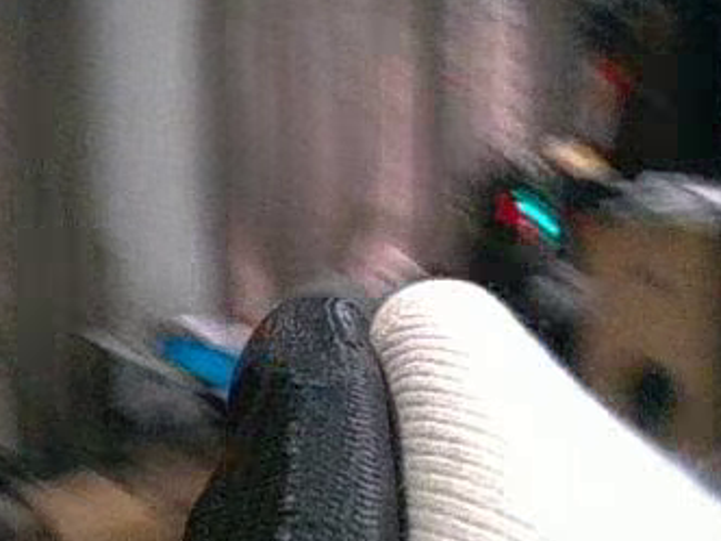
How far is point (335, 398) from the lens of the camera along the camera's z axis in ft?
0.229

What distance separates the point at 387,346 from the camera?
85 millimetres

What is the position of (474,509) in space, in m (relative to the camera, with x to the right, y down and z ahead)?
(0.008, 0.017, 0.064)

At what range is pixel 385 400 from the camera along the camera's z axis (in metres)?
0.075

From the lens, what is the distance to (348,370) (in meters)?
0.074

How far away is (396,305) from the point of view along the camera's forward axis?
0.091 meters

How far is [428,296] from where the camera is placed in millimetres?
91

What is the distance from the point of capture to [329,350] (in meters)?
0.077

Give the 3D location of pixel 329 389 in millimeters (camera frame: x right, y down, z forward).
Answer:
(-3, 10, 71)

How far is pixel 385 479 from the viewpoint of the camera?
65mm

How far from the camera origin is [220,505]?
6.4 centimetres
